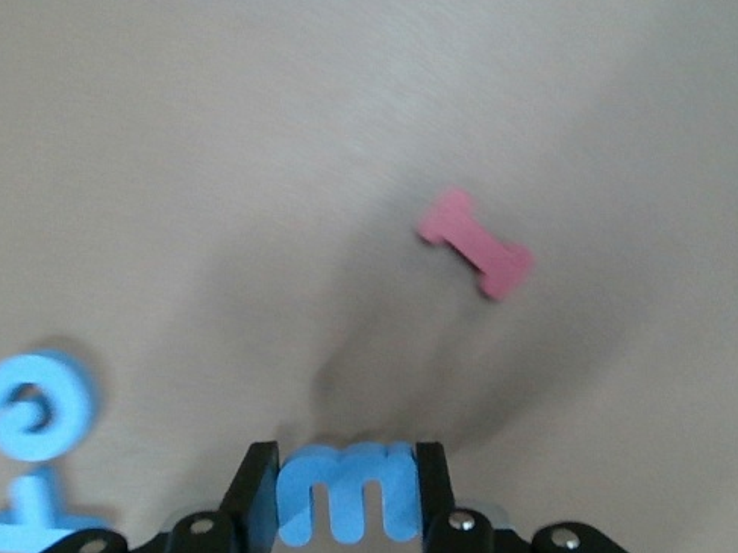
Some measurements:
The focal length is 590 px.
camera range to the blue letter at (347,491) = 14.6 centimeters
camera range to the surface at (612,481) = 16.9 centimeters
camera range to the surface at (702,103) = 15.6 centimeters
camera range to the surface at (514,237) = 16.3 centimeters
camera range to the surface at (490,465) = 17.0 centimeters
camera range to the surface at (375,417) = 17.0 centimeters
